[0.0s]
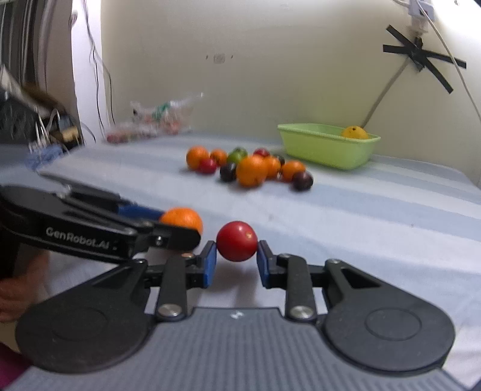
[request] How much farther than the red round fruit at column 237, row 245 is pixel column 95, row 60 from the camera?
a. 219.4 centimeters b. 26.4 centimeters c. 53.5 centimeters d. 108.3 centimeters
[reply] c
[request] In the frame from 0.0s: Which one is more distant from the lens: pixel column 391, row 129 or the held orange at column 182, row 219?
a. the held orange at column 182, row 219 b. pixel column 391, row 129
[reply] b
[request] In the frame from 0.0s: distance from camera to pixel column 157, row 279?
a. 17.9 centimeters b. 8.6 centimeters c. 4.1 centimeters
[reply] b
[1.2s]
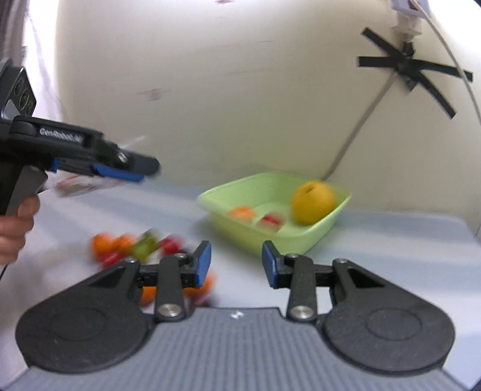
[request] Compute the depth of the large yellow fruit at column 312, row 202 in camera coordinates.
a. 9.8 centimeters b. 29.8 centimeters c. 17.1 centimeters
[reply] b
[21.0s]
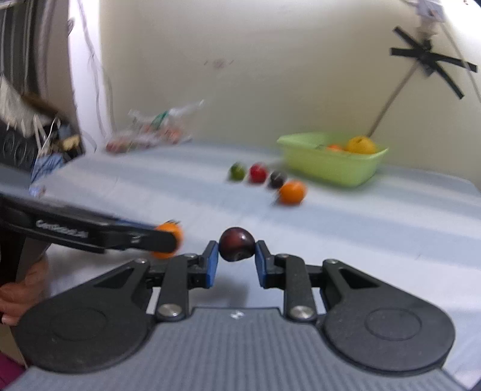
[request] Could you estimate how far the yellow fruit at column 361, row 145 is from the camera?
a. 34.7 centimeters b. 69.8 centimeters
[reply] a
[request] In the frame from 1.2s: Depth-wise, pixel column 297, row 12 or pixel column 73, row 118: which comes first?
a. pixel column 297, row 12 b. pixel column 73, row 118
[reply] a
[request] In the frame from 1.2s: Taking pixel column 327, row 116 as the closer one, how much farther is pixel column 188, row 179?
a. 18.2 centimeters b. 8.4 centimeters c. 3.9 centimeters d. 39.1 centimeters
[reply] a
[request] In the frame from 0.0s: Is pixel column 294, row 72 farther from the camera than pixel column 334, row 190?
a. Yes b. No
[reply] a
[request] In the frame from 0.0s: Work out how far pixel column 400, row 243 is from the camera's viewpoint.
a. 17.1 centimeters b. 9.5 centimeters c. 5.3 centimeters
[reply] a
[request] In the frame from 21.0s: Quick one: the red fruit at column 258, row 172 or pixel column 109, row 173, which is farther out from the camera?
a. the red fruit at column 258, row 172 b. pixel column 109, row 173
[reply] b
